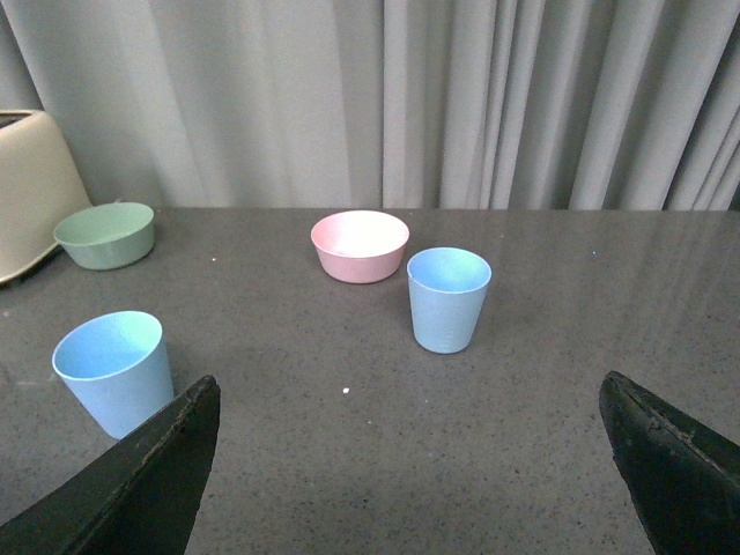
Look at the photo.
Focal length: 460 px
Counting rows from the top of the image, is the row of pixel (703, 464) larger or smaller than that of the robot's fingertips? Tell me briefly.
The row number is larger for pixel (703, 464).
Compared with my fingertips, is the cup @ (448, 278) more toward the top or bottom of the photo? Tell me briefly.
The cup @ (448, 278) is nearer the top of the photo than the fingertips.
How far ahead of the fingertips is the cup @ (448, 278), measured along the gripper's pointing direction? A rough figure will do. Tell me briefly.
328 millimetres ahead.
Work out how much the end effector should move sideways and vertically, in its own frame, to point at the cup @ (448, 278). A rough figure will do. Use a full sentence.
It's 69 millimetres to the right and 158 millimetres down in the gripper's frame.
